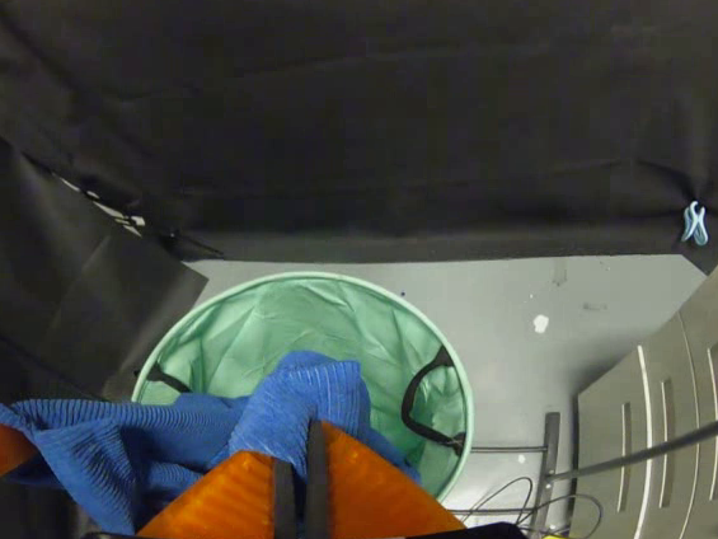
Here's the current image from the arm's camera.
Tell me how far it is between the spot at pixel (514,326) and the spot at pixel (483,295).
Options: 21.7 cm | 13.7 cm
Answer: 13.7 cm
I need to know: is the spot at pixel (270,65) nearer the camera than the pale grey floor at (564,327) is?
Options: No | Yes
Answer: Yes
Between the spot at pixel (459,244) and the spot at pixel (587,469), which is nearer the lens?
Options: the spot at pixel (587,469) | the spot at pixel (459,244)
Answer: the spot at pixel (587,469)
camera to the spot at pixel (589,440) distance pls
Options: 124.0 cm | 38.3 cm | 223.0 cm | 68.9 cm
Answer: 68.9 cm
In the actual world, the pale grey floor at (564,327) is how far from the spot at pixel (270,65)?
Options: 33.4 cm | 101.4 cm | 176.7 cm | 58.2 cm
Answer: 101.4 cm
